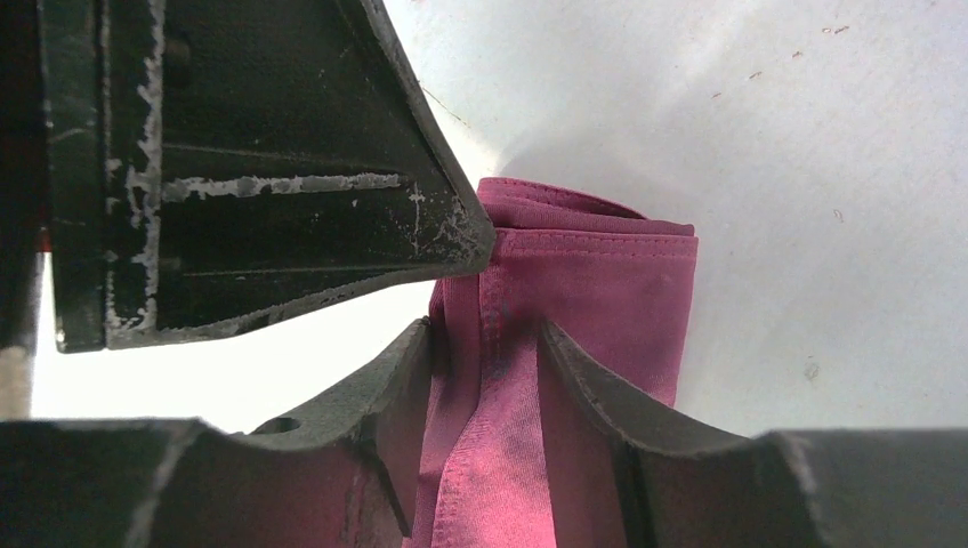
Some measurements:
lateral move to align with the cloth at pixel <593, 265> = Right 3 cm
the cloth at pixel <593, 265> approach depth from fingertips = 1 cm
